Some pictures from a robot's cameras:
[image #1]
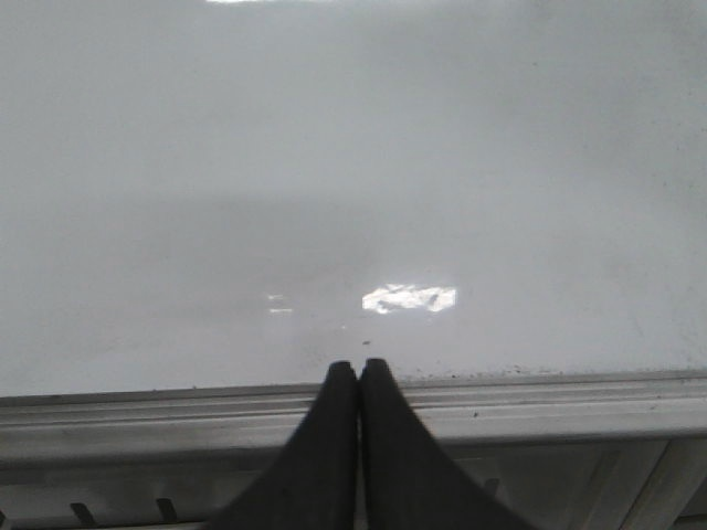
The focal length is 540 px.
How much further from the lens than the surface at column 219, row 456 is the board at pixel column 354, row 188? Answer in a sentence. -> The depth of the board at pixel column 354, row 188 exceeds that of the surface at column 219, row 456 by 2.8 cm.
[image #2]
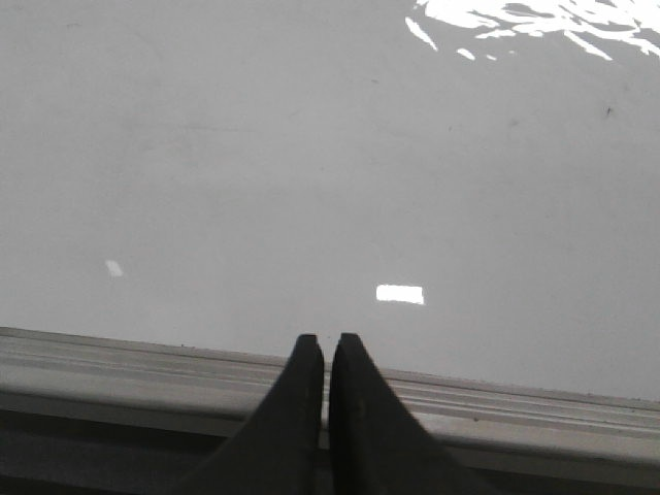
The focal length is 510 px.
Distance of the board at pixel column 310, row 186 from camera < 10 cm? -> No
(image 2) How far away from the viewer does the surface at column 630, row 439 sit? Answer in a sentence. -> The estimated depth of the surface at column 630, row 439 from the camera is 14.8 cm.
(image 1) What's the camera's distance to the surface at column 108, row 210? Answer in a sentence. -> Measured from the camera, the surface at column 108, row 210 is 18.3 cm away.
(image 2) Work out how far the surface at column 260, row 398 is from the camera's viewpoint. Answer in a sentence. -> From the look of it, the surface at column 260, row 398 is 15.5 cm from the camera.
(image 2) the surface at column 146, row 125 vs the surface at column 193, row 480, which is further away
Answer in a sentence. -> Of the surface at column 146, row 125 and the surface at column 193, row 480, the one with the larger depth is the surface at column 146, row 125.
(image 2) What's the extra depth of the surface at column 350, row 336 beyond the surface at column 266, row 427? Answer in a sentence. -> Along the optical axis, the surface at column 350, row 336 lies beyond the surface at column 266, row 427 by 3.4 cm.
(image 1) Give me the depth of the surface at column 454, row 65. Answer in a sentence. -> The depth at the surface at column 454, row 65 is 18.7 cm.
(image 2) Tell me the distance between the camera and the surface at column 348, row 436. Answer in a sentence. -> From the look of it, the surface at column 348, row 436 is 8.0 cm from the camera.
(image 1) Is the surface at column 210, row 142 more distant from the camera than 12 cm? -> Yes
